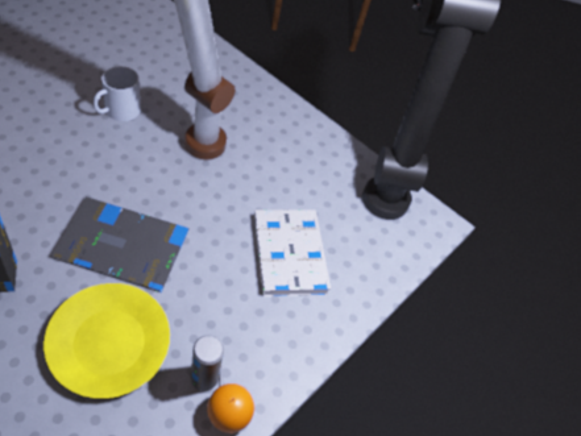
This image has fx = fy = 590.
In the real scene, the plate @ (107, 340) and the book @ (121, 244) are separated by 0.21 m, point to point.
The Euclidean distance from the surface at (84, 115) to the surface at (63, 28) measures 0.35 m.
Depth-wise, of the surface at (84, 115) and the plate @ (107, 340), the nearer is the plate @ (107, 340).
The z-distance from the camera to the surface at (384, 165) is 1.28 m.
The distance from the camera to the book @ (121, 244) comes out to 1.21 m.
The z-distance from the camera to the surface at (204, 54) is 1.14 m.
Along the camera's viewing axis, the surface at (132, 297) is 1.14 m out.
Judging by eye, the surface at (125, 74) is 1.42 m from the camera.
